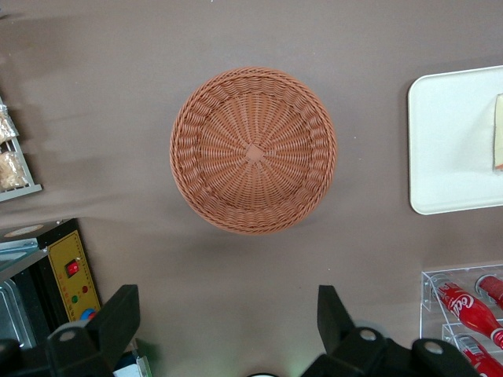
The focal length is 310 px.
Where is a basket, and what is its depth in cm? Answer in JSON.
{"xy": [254, 145], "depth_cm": 57.2}
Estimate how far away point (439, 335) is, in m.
0.668
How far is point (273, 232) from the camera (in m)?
0.622
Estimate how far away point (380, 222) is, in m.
0.616
